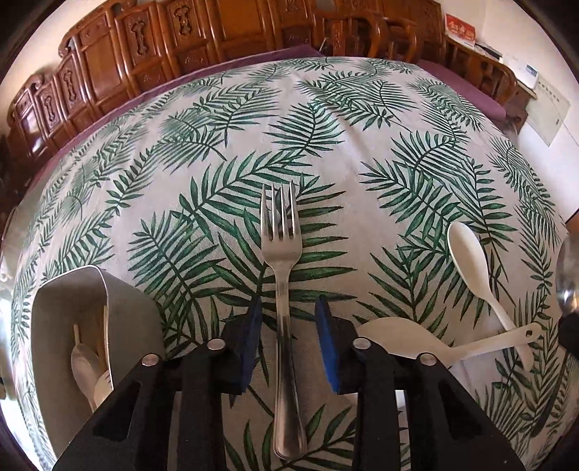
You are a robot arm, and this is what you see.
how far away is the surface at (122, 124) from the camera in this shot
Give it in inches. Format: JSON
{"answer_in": 11.4}
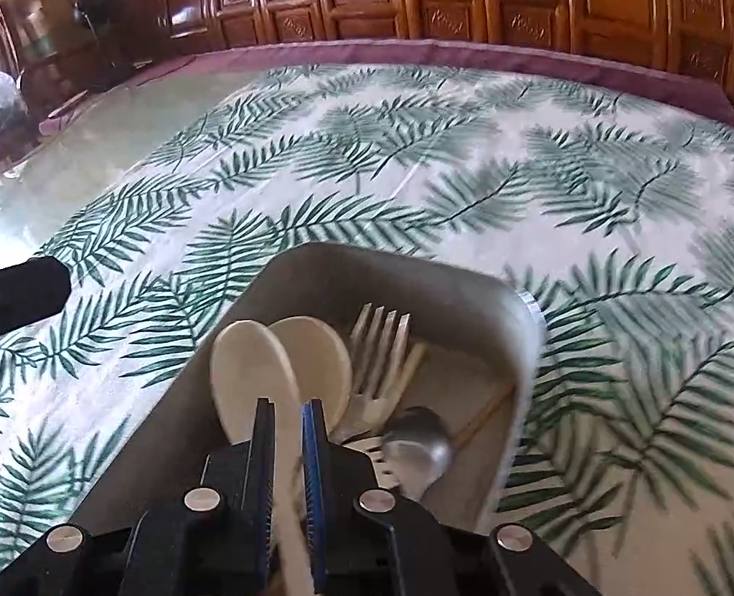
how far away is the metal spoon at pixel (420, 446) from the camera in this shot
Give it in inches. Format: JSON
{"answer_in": 7.0}
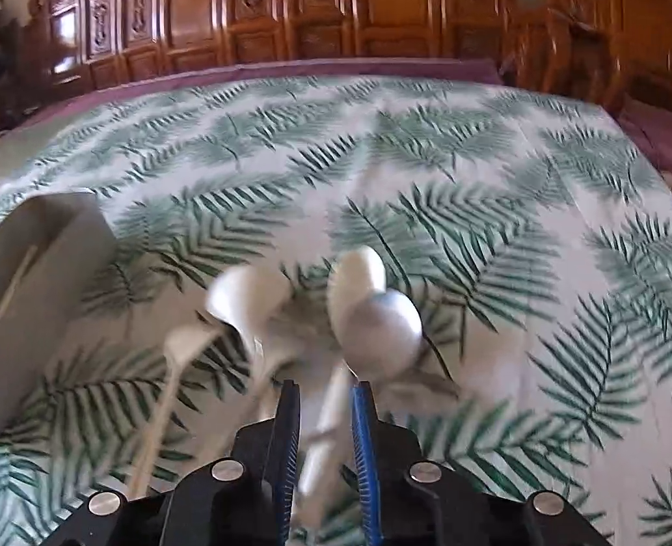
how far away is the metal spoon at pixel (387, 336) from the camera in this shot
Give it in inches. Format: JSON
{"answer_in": 8.2}
